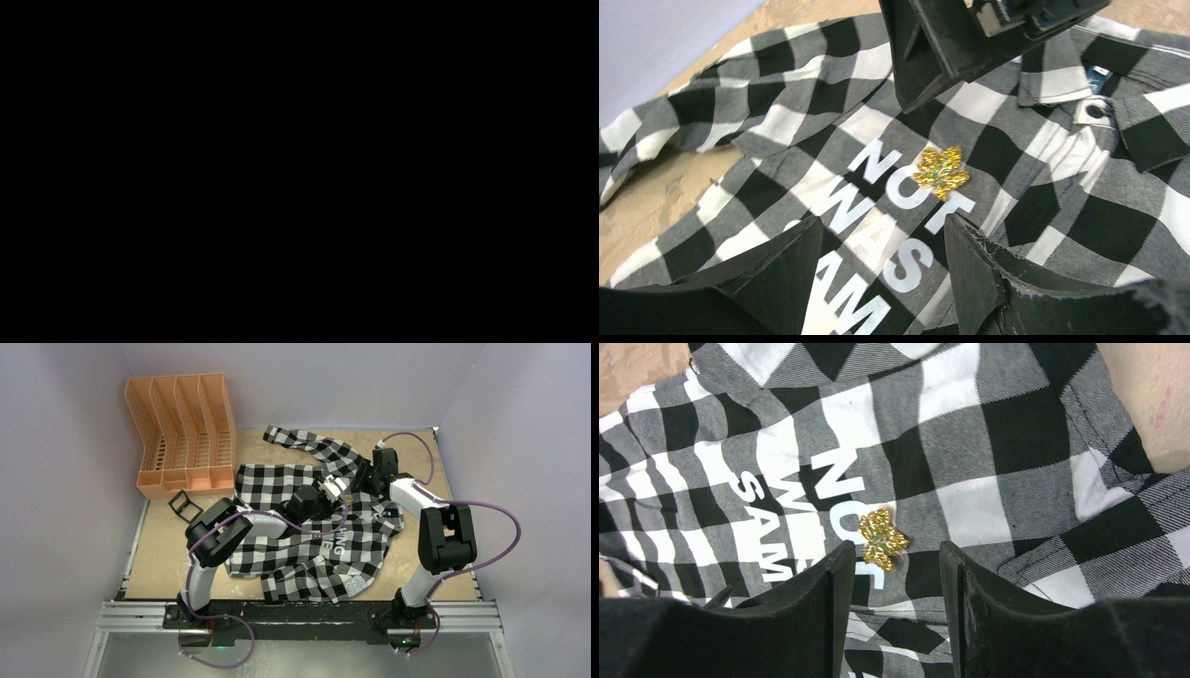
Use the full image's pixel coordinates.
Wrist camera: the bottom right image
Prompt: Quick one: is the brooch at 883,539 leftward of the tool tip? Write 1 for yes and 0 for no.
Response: 1

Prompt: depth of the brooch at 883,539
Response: 8.3 inches.

